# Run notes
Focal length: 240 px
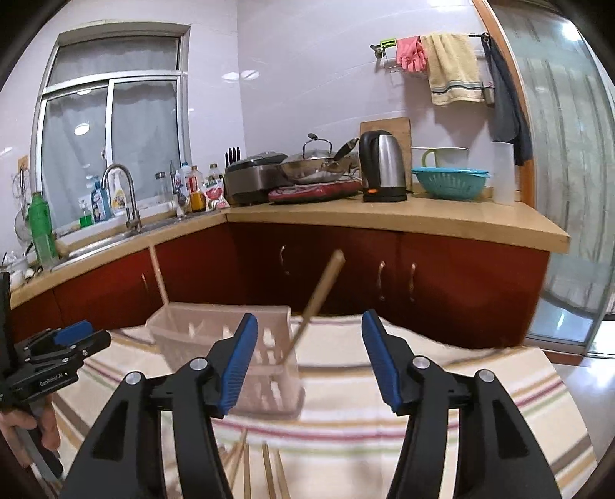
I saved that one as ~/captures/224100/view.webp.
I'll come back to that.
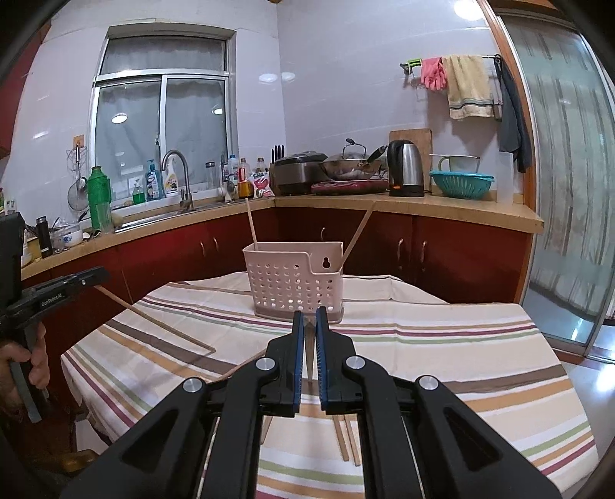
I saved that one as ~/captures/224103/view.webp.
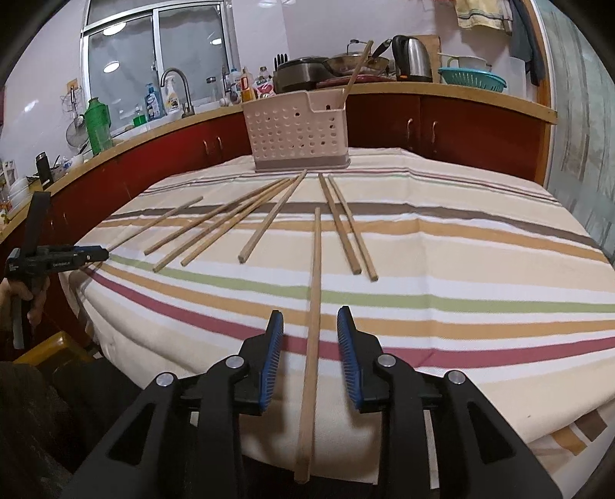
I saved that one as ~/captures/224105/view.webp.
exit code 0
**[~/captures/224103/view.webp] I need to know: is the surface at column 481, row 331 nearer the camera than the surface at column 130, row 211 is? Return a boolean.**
true

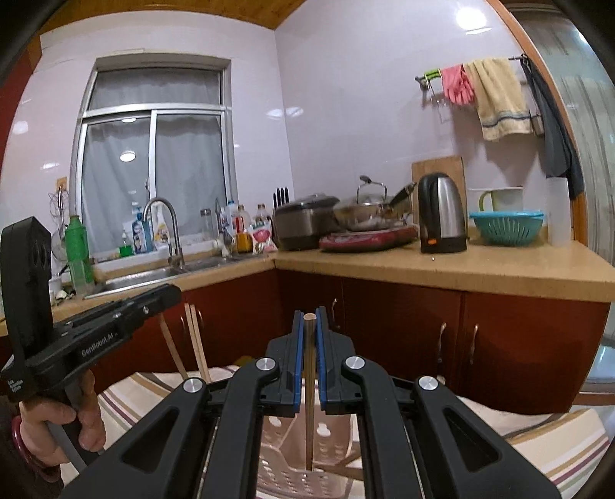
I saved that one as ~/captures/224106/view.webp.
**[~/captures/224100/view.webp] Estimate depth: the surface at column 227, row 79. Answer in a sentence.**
Along the camera's viewing axis, the surface at column 227, row 79 is 51.6 inches out.

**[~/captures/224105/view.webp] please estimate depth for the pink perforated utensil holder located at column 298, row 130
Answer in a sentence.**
The range from the camera to the pink perforated utensil holder located at column 298, row 130 is 14.1 inches.

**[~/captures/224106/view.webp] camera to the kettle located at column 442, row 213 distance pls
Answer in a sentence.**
Measured from the camera, the kettle located at column 442, row 213 is 21.8 inches away.

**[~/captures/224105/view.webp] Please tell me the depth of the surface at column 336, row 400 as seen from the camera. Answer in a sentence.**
Measured from the camera, the surface at column 336, row 400 is 3.9 inches away.

